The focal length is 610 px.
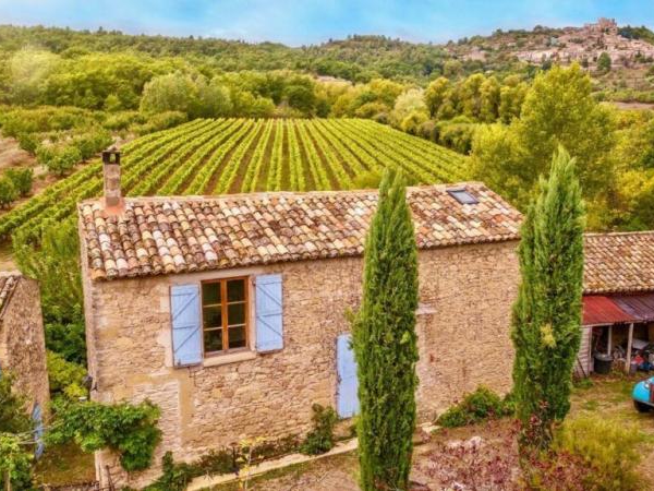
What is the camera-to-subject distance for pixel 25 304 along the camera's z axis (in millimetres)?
14542

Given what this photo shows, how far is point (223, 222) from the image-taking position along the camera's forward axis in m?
11.4

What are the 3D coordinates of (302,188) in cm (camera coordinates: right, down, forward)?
(-178, -416, 4468)

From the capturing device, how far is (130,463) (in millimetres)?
10148

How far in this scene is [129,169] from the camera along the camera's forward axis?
45.3 m

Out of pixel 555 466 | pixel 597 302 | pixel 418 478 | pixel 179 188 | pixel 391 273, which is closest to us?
pixel 555 466

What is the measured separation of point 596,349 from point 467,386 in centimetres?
601

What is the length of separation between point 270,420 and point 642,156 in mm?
31499

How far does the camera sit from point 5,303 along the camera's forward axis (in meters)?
13.1

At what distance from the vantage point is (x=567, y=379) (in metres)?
10.3

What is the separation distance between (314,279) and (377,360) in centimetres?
252

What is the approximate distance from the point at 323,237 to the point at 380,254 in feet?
8.62

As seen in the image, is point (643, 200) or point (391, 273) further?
point (643, 200)

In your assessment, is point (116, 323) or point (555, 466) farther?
point (116, 323)

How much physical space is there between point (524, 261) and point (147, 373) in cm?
662

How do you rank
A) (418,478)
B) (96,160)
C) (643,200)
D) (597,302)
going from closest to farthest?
(418,478) < (597,302) < (643,200) < (96,160)

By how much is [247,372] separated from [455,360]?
440 centimetres

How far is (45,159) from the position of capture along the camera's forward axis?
49.5m

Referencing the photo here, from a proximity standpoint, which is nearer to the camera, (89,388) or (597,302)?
(89,388)

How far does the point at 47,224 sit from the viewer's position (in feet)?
107

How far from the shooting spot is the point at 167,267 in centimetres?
989

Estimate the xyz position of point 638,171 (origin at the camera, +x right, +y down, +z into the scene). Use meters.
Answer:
(17.10, -4.04, 33.36)

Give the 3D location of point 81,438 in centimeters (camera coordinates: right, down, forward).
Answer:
(-383, 300, 968)
